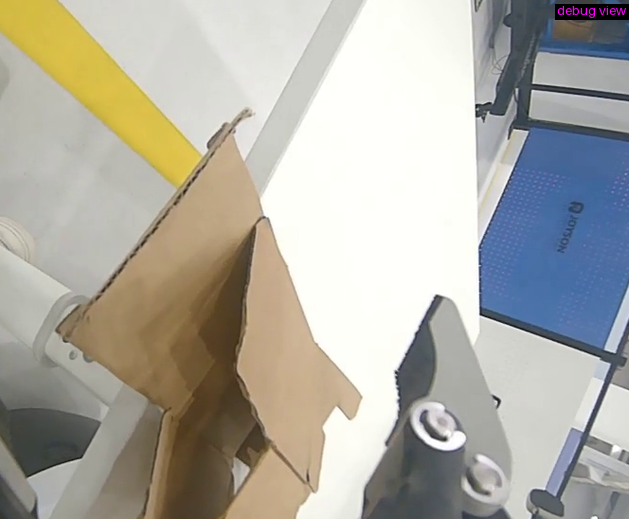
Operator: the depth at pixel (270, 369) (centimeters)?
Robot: 16.1
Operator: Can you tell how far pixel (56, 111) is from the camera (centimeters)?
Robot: 67.4
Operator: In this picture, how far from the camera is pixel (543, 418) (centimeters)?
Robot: 321.3
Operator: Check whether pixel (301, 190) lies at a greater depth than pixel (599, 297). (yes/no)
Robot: No
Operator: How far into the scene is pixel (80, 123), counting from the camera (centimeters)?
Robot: 71.9
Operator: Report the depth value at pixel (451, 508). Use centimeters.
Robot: 7.7
